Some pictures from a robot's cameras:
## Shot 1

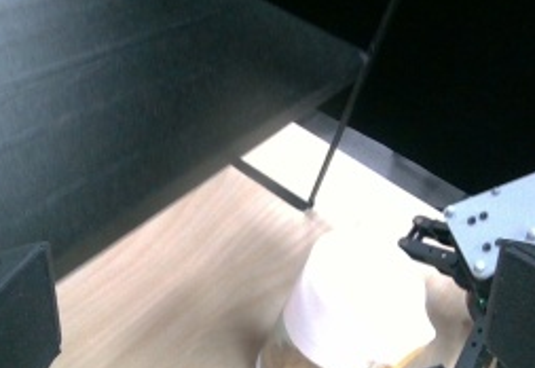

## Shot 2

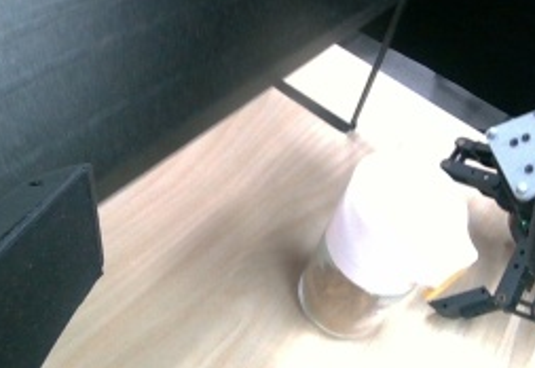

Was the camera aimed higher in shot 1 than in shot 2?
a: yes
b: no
a
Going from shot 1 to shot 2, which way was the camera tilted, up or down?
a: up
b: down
b
